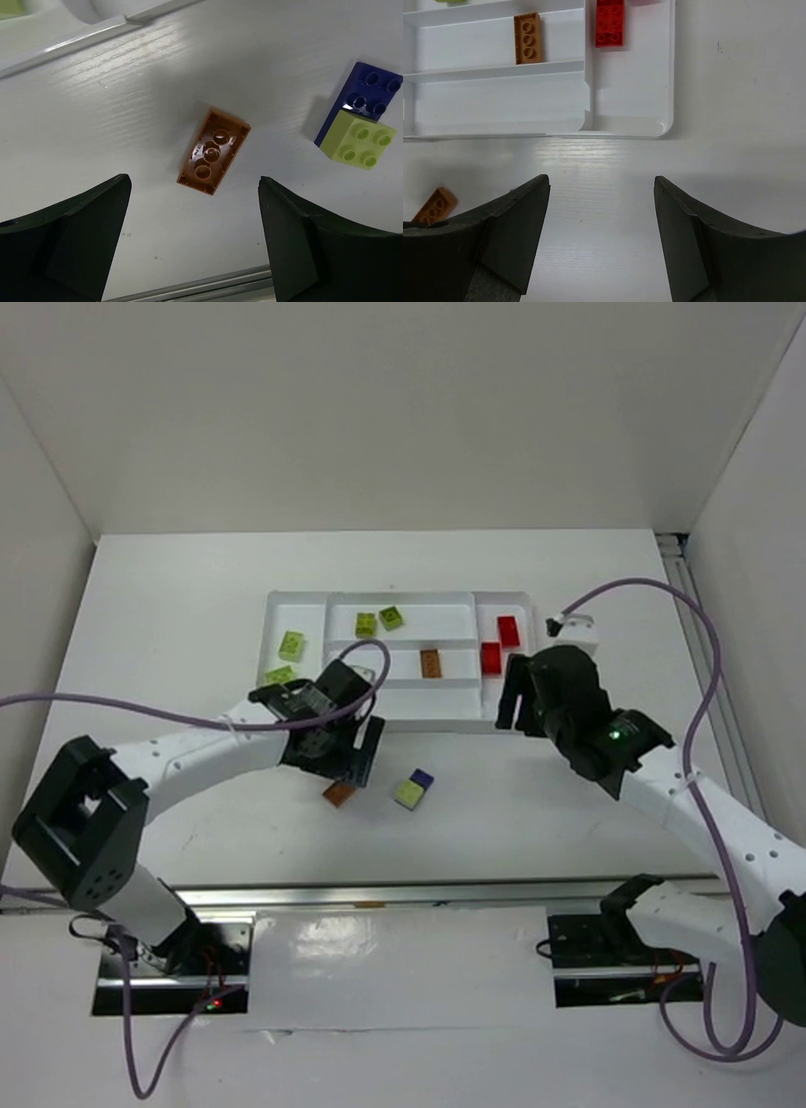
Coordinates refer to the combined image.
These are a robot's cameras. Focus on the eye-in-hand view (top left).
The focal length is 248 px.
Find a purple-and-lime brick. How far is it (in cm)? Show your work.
Location: (359, 117)
Endpoints: (341, 162), (389, 70)
Apparent span = √((389 - 341)² + (162 - 70)²) = 104 px
Actual span ≈ 6.7 cm
Distance from the camera = focal length × actual span / apparent span = 248 × 6.7 / 104 = 16.0 cm
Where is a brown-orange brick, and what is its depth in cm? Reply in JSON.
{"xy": [214, 151], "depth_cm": 18.7}
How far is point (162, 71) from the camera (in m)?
0.168
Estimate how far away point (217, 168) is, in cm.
19.2
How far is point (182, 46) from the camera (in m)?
0.161
